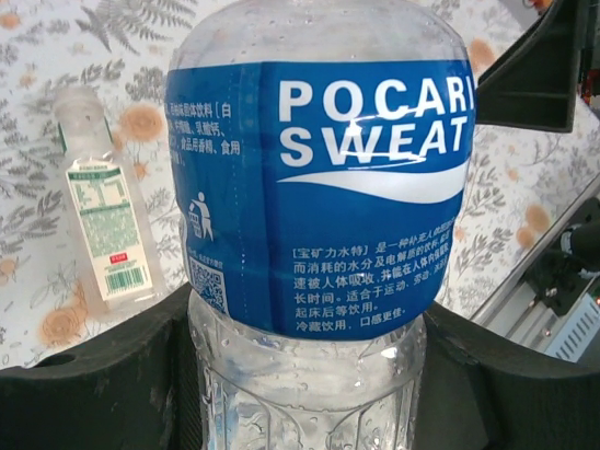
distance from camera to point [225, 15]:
78 mm
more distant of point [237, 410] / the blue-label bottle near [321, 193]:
point [237, 410]
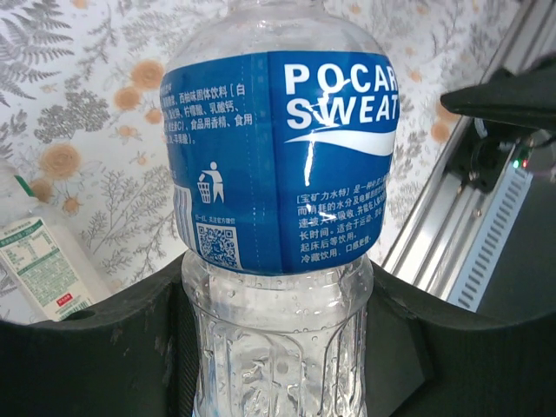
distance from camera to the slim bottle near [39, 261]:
302 mm
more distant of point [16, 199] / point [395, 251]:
point [395, 251]
